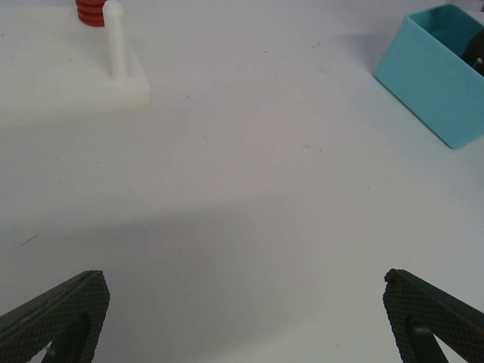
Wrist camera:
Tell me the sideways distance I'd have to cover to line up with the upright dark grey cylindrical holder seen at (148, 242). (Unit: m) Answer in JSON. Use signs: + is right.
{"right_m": null}

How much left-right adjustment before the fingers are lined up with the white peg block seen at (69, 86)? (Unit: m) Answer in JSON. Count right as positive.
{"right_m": -0.13}

